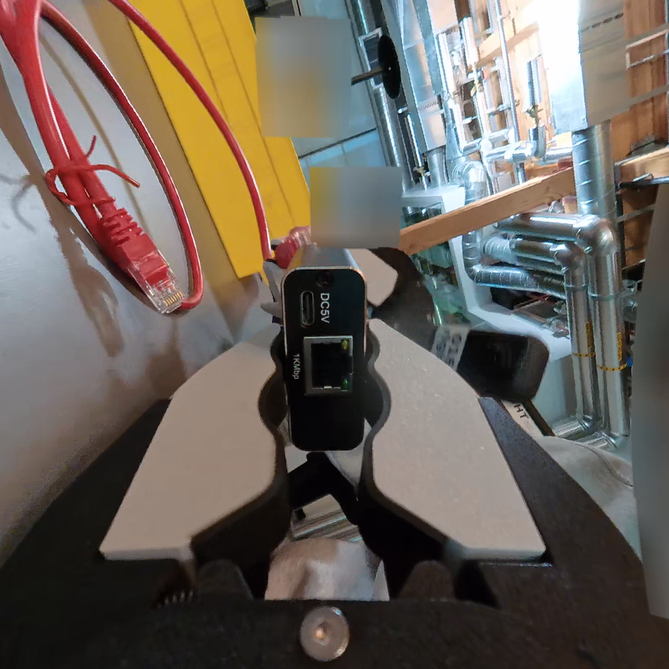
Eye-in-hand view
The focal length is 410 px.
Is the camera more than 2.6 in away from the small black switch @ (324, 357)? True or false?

True

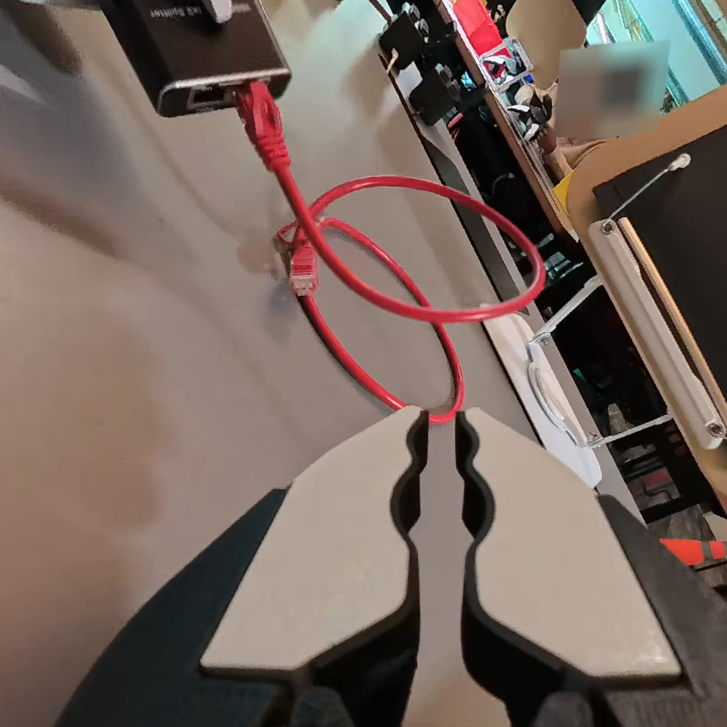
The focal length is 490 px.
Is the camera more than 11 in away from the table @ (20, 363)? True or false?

False

